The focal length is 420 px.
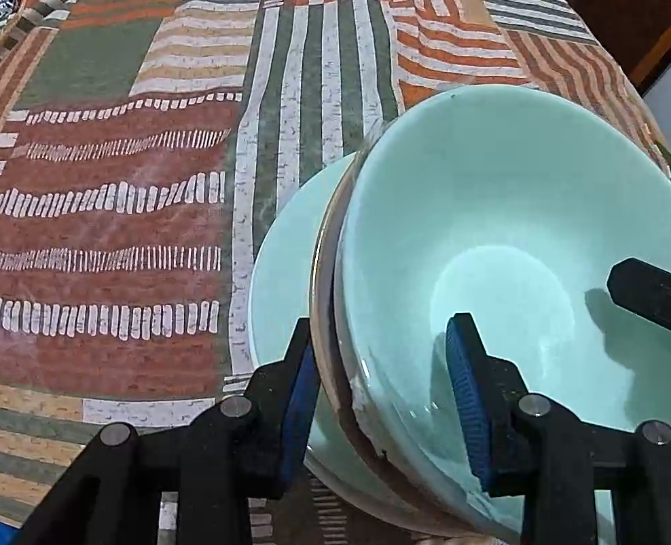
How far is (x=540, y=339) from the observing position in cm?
14.3

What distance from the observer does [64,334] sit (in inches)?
7.10

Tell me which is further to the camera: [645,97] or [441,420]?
[645,97]

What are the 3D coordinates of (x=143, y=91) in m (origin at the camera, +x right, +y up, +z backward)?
(-0.135, 0.118, -0.245)

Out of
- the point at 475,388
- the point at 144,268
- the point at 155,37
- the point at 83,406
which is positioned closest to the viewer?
the point at 475,388

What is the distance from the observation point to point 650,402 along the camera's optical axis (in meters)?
0.120

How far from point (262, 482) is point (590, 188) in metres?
0.149

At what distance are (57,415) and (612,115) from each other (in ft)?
1.408

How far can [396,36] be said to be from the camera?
0.857ft

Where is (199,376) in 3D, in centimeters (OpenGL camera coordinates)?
(-6.2, -4.8, -17.9)

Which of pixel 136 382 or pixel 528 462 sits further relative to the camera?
pixel 136 382

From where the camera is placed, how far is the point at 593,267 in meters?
0.145

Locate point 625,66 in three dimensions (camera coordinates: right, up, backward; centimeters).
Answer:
(141.6, 99.1, -149.8)

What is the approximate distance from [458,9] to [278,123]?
0.222 metres

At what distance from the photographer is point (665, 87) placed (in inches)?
37.79

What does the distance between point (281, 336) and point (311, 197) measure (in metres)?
0.068

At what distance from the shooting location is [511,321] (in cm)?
14.3

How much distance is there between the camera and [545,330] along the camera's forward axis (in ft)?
0.474

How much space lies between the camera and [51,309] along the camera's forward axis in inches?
7.25

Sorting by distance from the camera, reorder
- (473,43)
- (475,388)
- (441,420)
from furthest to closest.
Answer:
(473,43), (441,420), (475,388)

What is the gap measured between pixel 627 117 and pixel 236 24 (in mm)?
340

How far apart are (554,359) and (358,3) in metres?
0.286

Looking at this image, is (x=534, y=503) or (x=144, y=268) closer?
(x=534, y=503)
